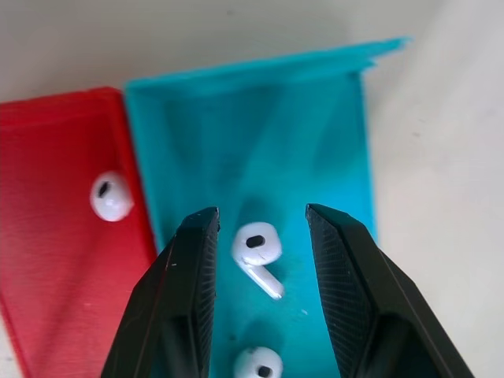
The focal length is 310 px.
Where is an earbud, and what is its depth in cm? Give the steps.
Location: (256, 244)
Edges: (255, 223), (258, 284)
Size in pixels = sqrt((258 - 255)^2 + (284 - 223)^2) = 61 px
Actual size ≈ 2.4 cm
Distance = focal length * actual size / size in pixels = 310 * 2.4 / 61 = 12.2 cm
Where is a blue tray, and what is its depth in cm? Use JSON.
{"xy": [260, 139], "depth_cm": 11.5}
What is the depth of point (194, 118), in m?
0.112
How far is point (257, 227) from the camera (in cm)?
11.4
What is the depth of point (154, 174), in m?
0.093
